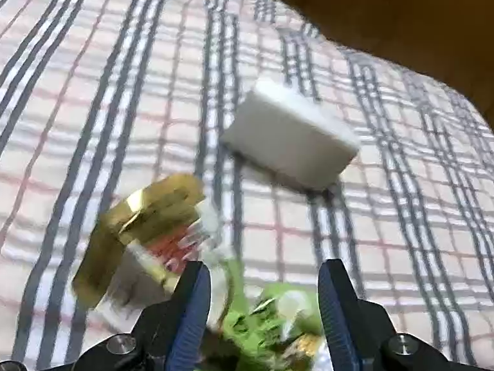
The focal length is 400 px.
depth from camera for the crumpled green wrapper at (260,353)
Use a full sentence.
Along the camera's viewing axis, the crumpled green wrapper at (260,353) is 6.4 inches out.

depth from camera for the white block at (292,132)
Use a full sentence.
Along the camera's viewing axis, the white block at (292,132) is 9.8 inches out.

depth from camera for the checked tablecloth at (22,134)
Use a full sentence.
Along the camera's viewing axis, the checked tablecloth at (22,134) is 8.6 inches out.

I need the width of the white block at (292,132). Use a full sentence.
To fit around the white block at (292,132), the fingers should spread 2.2 inches.

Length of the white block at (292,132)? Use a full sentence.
Measured end to end, the white block at (292,132) is approximately 3.2 inches.

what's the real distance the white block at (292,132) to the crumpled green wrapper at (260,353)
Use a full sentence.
The segment joining the white block at (292,132) and the crumpled green wrapper at (260,353) has a length of 5.4 inches.

